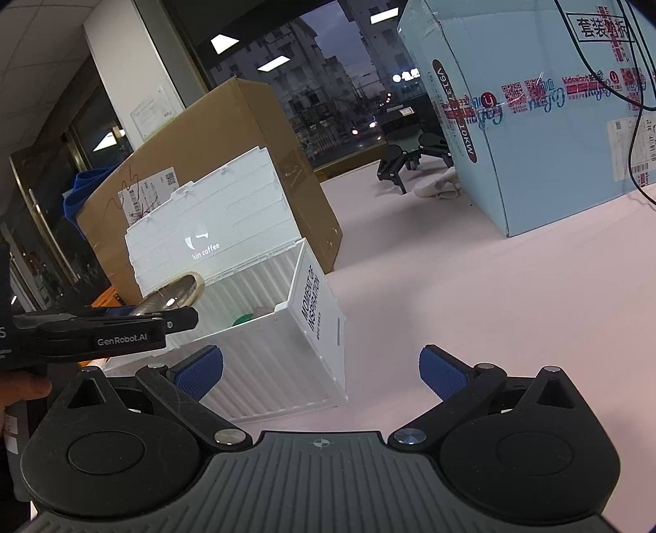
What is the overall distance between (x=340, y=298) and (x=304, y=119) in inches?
129.76

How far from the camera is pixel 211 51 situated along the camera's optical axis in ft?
8.442

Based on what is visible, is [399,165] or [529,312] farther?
[399,165]

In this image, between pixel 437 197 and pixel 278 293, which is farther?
pixel 437 197

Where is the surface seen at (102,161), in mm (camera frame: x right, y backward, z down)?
(-2109, -2275, -1105)

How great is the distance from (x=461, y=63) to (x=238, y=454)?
31.8 centimetres

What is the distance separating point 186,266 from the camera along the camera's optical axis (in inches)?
11.98

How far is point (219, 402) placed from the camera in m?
0.225

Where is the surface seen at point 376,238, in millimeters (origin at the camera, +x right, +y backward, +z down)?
(84, -447, -55)

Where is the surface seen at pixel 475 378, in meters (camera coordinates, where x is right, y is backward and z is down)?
(0.051, -0.086, 0.034)

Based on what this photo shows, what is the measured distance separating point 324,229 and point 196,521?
41.5cm

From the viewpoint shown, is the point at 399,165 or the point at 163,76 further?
the point at 163,76

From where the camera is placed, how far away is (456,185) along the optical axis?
1.544 ft

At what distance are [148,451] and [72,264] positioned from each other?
112.90 inches

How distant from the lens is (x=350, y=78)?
2.978 metres

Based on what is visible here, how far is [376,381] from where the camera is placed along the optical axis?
0.220 meters

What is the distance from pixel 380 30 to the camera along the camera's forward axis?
2.669 m

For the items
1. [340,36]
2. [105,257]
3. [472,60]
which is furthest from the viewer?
[340,36]

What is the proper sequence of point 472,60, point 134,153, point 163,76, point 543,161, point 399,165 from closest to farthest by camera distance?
point 472,60
point 543,161
point 134,153
point 399,165
point 163,76

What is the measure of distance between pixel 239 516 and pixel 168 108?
1.952 metres

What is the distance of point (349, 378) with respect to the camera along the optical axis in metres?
0.236

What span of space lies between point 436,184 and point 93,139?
312.7 centimetres

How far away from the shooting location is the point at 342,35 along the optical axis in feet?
9.002
